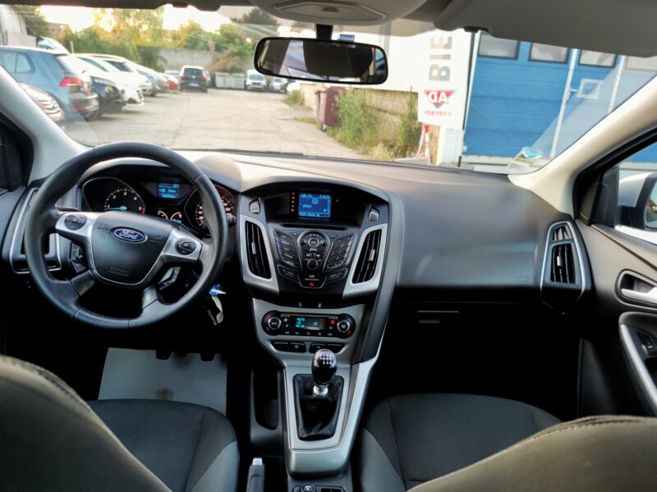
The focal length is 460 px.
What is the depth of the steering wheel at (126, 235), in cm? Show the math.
Edge pixels: (23, 235), (228, 235)
Actual span ≈ 41.1 cm
Span in pixels = 228 - 23 = 205 px
Depth = focal length × actual span / span in pixels = 460 × 41.1 / 205 = 92.2 cm
